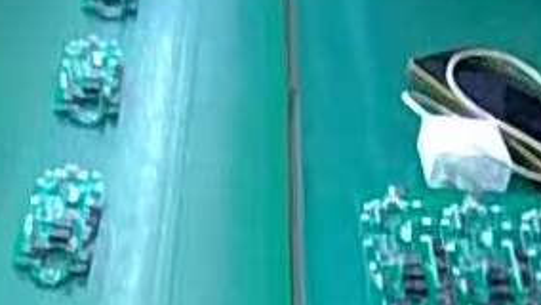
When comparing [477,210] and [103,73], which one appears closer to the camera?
[477,210]

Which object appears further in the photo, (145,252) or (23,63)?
(23,63)

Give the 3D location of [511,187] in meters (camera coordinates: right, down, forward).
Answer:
(0.148, 0.022, 0.702)

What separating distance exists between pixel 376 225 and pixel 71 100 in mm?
222

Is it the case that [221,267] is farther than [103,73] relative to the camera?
No

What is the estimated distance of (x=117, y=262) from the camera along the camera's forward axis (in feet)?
2.122

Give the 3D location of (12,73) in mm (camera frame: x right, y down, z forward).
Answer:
(-191, -59, 803)

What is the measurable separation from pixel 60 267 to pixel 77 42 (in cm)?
21.7

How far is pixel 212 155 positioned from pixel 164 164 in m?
0.043

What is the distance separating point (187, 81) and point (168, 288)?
189 mm

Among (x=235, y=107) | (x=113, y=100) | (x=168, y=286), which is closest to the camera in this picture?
(x=168, y=286)

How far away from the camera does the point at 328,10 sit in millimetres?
1029

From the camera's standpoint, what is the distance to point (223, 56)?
852mm

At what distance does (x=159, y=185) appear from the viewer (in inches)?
27.40

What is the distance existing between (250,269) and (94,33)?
0.226 m

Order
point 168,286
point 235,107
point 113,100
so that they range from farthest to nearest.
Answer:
point 235,107, point 113,100, point 168,286

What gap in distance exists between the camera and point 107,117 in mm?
733

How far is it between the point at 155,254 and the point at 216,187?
7.5cm

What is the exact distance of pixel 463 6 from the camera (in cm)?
99.6

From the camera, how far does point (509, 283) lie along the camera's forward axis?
64.7 cm

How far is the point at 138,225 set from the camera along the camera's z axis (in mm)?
674

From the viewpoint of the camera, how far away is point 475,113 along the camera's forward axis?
0.762 m

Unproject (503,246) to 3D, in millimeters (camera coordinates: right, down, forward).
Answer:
(136, 55, 665)
